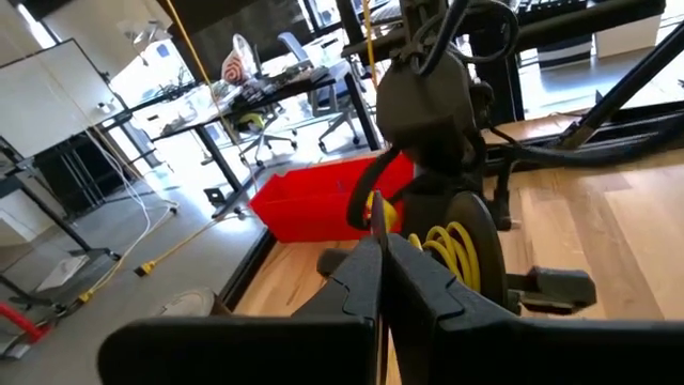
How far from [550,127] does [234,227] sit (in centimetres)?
241.3

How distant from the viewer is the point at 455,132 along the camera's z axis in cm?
22.7

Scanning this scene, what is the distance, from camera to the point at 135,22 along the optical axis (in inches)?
137.33

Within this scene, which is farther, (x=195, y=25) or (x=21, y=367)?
(x=195, y=25)

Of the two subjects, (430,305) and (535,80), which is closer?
(430,305)

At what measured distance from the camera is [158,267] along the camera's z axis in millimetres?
2568

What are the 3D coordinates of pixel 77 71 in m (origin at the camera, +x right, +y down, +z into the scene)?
(-2.652, -1.236, 3.388)

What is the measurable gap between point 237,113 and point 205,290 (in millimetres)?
2123

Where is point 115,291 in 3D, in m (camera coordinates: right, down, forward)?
(-1.678, 0.698, 2.508)

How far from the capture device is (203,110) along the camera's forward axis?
260.4 centimetres

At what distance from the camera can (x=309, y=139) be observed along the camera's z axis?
11.727 feet

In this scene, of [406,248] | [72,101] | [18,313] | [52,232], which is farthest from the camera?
[52,232]

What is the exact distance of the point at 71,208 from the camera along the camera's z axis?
3.827 m

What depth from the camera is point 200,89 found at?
274.9 cm

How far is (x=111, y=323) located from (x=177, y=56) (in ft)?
8.554

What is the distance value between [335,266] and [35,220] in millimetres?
4606

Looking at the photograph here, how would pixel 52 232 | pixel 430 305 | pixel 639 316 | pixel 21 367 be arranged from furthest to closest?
pixel 52 232 → pixel 21 367 → pixel 639 316 → pixel 430 305

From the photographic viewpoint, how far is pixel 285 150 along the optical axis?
3582 mm

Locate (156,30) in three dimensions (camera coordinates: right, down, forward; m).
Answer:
(-1.888, -1.656, 3.428)

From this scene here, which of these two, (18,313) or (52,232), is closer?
(18,313)

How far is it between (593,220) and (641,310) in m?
0.140

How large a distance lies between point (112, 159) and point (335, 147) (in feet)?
9.024

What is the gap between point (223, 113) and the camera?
7.797 ft
